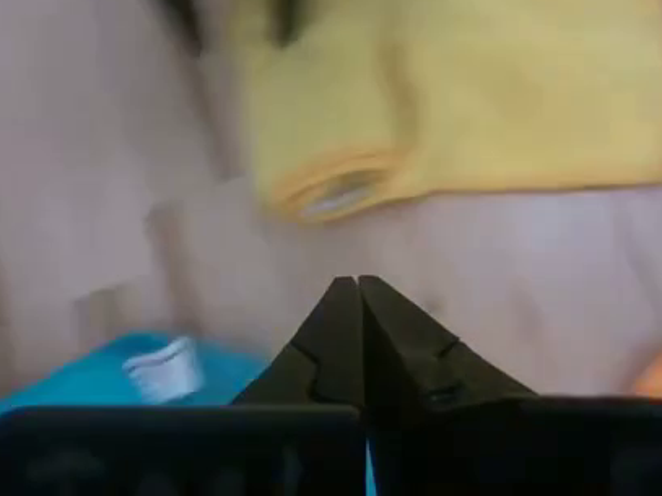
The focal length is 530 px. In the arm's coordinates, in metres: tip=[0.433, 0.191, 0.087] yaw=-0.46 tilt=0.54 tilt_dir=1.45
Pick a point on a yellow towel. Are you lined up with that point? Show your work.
Yellow towel: at (477, 73)
Going straight down, the gripper lands at: (376, 290)
Offset right in the picture ≈ 0.042 m
Offset up in the picture ≈ 0.087 m
Picture right, in the arm's axes = (cos(yaw), sin(yaw)) = (cos(-0.46), sin(-0.46)) = (0.896, -0.444)
Picture up, in the arm's axes = (-sin(yaw), cos(yaw)) = (0.444, 0.896)
Move = offset right · picture right + offset up · picture up = 0.042 · (0.896, -0.444) + 0.087 · (0.444, 0.896) = (0.076, 0.059) m
Goal = tip + move = (0.433, 0.191) + (0.076, 0.059) = (0.509, 0.250) m
Distance to move = √(0.076² + 0.059²) = 0.096 m
Lined up (within 0.02 m)? 0.096 ≥ 0.02, so no
